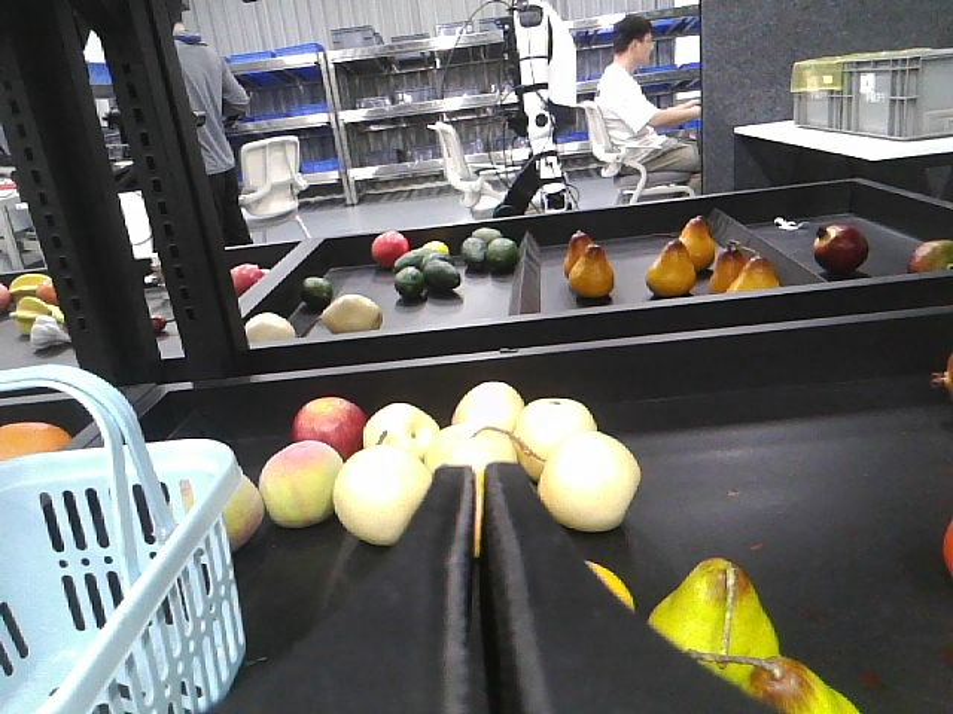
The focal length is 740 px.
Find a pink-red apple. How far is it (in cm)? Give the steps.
Position in the image: (389, 246)
Edge pixels: (375, 260), (401, 234)
Span in the image = sqrt((401 - 375)**2 + (260 - 234)**2) = 37 px
Real span ~ 7.9 cm
Depth = focal length * real span / span in the image = 740 * 7.9 / 37 = 158.0 cm
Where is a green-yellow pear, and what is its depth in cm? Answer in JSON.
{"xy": [712, 613], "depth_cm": 40.9}
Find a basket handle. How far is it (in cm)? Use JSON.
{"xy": [113, 415], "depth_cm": 37.3}
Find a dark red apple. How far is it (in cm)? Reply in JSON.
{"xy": [842, 246], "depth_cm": 114.1}
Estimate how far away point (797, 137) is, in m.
2.45
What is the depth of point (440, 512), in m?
0.10
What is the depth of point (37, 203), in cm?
82.5
